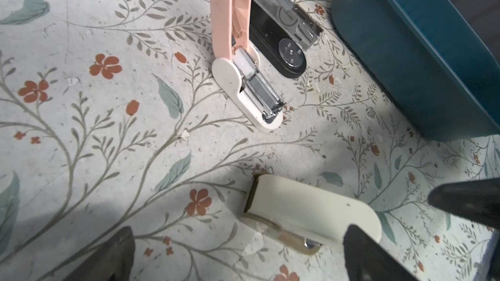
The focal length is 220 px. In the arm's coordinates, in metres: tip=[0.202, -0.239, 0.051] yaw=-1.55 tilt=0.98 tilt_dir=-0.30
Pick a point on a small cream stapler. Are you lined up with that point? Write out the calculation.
Small cream stapler: at (306, 216)
Spot straight below the gripper: (206, 236)
Error right in the image ≈ 0.038 m
Error up in the image ≈ 0.008 m
Image right, in the arm's axes = (cos(yaw), sin(yaw)) = (cos(-1.55), sin(-1.55)) = (0.021, -1.000)
Image up, in the arm's axes = (-sin(yaw), cos(yaw)) = (1.000, 0.021)
Move = error right × image right + error up × image up = 0.038 × (0.021, -1.000) + 0.008 × (1.000, 0.021) = (0.009, -0.038) m
Goal = tip + move = (0.202, -0.239) + (0.009, -0.038) = (0.211, -0.277) m
Length of the move = √(0.009² + (-0.038)²) = 0.039 m
Lined up (within 0.02 m)? 0.039 ≥ 0.02, so no
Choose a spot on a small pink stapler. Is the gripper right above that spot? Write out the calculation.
Small pink stapler: at (237, 75)
Spot straight below the gripper: (206, 236)
Error right in the image ≈ 0.007 m
Error up in the image ≈ 0.090 m
Image right, in the arm's axes = (cos(yaw), sin(yaw)) = (cos(-1.55), sin(-1.55)) = (0.021, -1.000)
Image up, in the arm's axes = (-sin(yaw), cos(yaw)) = (1.000, 0.021)
Move = error right × image right + error up × image up = 0.007 × (0.021, -1.000) + 0.090 × (1.000, 0.021) = (0.090, -0.005) m
Goal = tip + move = (0.202, -0.239) + (0.090, -0.005) = (0.292, -0.244) m
Length of the move = √(0.090² + (-0.005)²) = 0.090 m
Lined up (within 0.02 m)? 0.090 ≥ 0.02, so no
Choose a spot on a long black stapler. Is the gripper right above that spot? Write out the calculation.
Long black stapler: at (280, 29)
Spot straight below the gripper: (206, 236)
Error right in the image ≈ 0.054 m
Error up in the image ≈ 0.155 m
Image right, in the arm's axes = (cos(yaw), sin(yaw)) = (cos(-1.55), sin(-1.55)) = (0.021, -1.000)
Image up, in the arm's axes = (-sin(yaw), cos(yaw)) = (1.000, 0.021)
Move = error right × image right + error up × image up = 0.054 × (0.021, -1.000) + 0.155 × (1.000, 0.021) = (0.156, -0.051) m
Goal = tip + move = (0.202, -0.239) + (0.156, -0.051) = (0.358, -0.290) m
Length of the move = √(0.156² + (-0.051)²) = 0.164 m
Lined up (within 0.02 m)? 0.164 ≥ 0.02, so no
